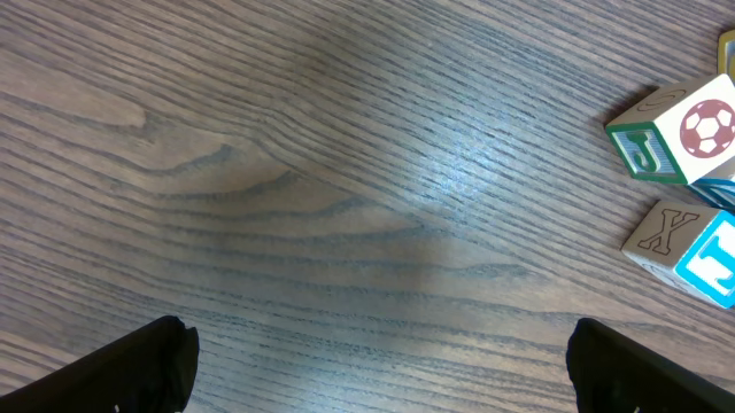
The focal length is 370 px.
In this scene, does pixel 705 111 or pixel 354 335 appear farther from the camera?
pixel 354 335

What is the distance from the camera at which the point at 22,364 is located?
0.584 feet

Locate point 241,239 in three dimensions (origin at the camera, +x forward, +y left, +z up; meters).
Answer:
(0.172, 0.059, -0.015)

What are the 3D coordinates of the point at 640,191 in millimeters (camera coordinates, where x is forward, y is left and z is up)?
(172, -127, 8)

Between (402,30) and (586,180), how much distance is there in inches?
4.25

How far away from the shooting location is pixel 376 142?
0.550 feet

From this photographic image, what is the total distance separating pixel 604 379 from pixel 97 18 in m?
0.220

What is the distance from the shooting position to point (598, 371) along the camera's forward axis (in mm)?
81

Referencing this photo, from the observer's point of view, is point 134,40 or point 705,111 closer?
point 705,111

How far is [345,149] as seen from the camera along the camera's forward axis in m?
0.168

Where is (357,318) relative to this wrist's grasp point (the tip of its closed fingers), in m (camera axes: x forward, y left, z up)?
(0.083, 0.004, -0.019)

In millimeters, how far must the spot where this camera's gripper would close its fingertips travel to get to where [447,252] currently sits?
89

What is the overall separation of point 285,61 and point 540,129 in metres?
0.118

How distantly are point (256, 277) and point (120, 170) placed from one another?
0.078 metres

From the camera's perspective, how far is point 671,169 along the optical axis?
0.475ft

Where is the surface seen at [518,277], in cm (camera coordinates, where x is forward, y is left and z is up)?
(17.7, -7.1, -3.3)

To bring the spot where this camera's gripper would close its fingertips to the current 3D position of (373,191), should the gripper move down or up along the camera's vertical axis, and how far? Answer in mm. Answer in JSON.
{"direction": "up", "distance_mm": 41}

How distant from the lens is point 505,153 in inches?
6.67

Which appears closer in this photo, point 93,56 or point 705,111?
point 705,111

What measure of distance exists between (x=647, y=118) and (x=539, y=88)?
0.142 ft

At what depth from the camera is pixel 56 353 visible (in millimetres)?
178

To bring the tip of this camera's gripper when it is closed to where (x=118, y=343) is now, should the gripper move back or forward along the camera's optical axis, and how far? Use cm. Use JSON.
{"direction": "back", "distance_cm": 2.0}

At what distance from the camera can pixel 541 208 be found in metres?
0.173

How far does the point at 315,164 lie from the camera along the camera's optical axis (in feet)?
0.553

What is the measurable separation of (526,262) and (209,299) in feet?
0.495
